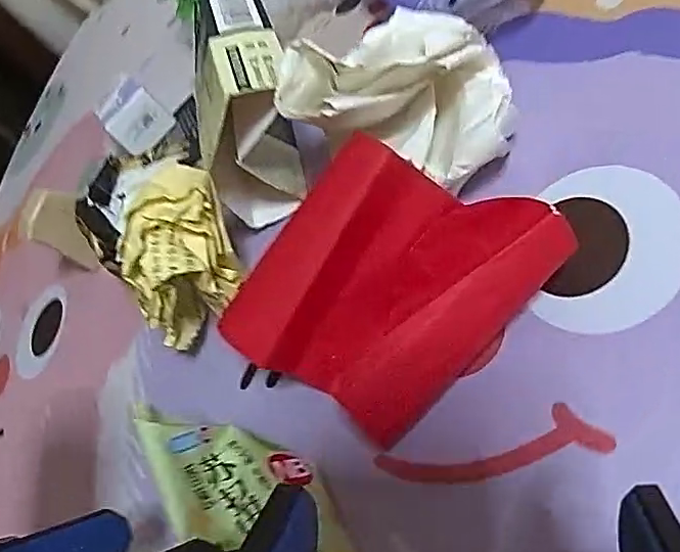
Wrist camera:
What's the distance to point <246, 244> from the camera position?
Looks like 324mm.
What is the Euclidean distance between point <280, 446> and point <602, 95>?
I'd say 203mm.
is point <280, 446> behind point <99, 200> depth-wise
No
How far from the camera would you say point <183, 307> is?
Maybe 290mm.
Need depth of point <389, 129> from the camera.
It's roughly 238mm from the lens.
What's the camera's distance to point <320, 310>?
I'd estimate 232mm.
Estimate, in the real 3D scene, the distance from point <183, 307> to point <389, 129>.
I'd say 126mm.
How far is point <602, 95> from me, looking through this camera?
The depth is 247mm.
